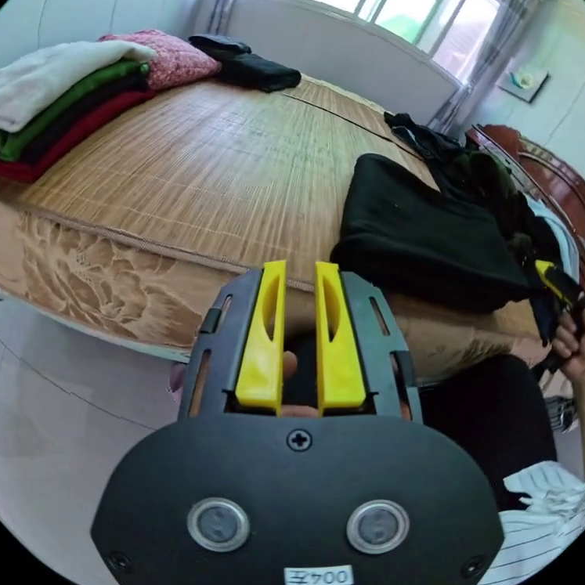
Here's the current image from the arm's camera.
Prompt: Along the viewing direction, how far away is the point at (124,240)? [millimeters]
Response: 218 millimeters.

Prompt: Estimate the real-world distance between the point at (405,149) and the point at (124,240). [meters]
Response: 1.066 meters.

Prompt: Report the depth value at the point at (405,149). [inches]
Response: 30.4 inches.

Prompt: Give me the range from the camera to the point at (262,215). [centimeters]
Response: 30.2 centimeters.

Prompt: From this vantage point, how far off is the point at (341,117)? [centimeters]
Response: 71.4 centimeters.

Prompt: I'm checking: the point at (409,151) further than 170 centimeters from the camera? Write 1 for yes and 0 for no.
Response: 0

